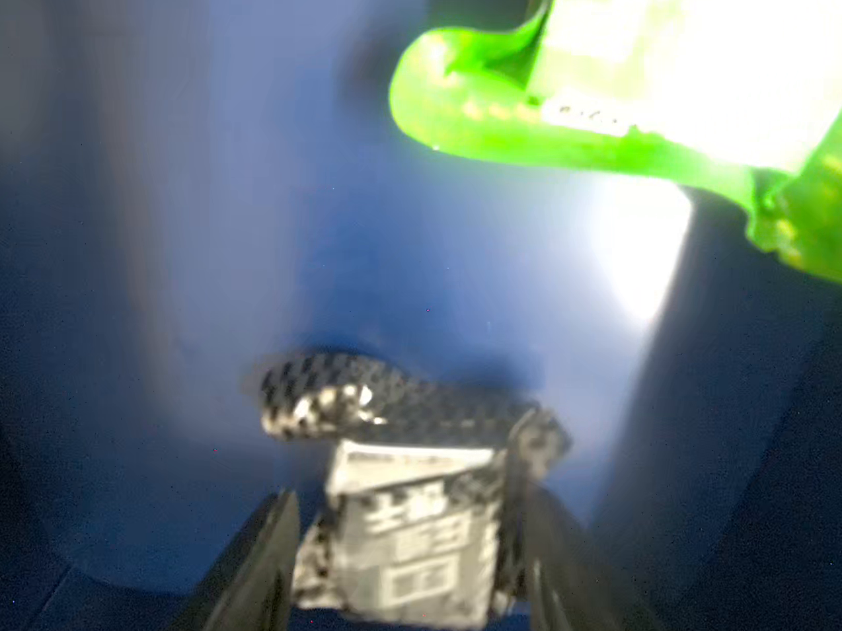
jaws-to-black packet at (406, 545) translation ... left: 0.2 cm, down: 0.2 cm, back: 0.8 cm
